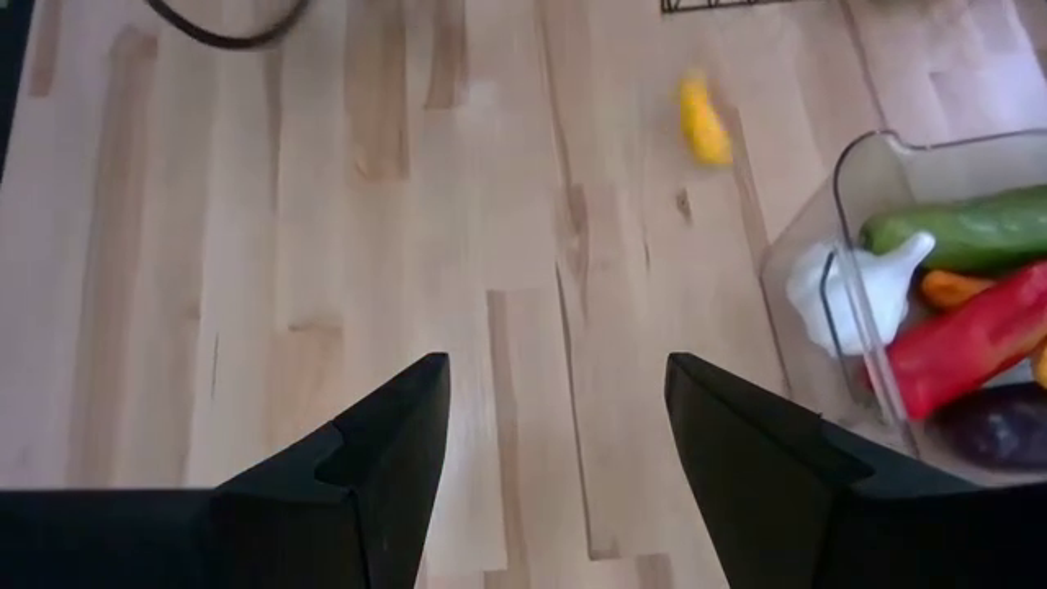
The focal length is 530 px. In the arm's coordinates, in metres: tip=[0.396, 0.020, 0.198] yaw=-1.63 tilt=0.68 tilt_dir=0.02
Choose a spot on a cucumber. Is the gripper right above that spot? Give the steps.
Cucumber: at (987, 229)
Spot straight below the gripper: (563, 433)
Gap right in the image ≈ 0.225 m
Gap up in the image ≈ 0.101 m
Image right, in the arm's axes = (cos(yaw), sin(yaw)) = (cos(-1.63), sin(-1.63)) = (-0.059, -0.998)
Image up, in the arm's axes = (-sin(yaw), cos(yaw)) = (0.998, -0.059)
Move = gap right × image right + gap up × image up = 0.225 × (-0.059, -0.998) + 0.101 × (0.998, -0.059) = (0.088, -0.231) m
Goal = tip + move = (0.396, 0.020) + (0.088, -0.231) = (0.484, -0.211) m
Length of the move = √(0.088² + (-0.231)²) = 0.247 m
Lined up (within 0.02 m)? 0.247 ≥ 0.02, so no
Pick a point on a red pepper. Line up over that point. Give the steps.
Red pepper: at (972, 342)
Spot straight below the gripper: (563, 433)
Gap right in the image ≈ 0.202 m
Gap up in the image ≈ 0.040 m
Image right, in the arm's axes = (cos(yaw), sin(yaw)) = (cos(-1.63), sin(-1.63)) = (-0.059, -0.998)
Image up, in the arm's axes = (-sin(yaw), cos(yaw)) = (0.998, -0.059)
Move = gap right × image right + gap up × image up = 0.202 × (-0.059, -0.998) + 0.040 × (0.998, -0.059) = (0.028, -0.204) m
Goal = tip + move = (0.396, 0.020) + (0.028, -0.204) = (0.424, -0.184) m
Length of the move = √(0.028² + (-0.204)²) = 0.206 m
Already lined up (within 0.02 m)? 0.206 ≥ 0.02, so no
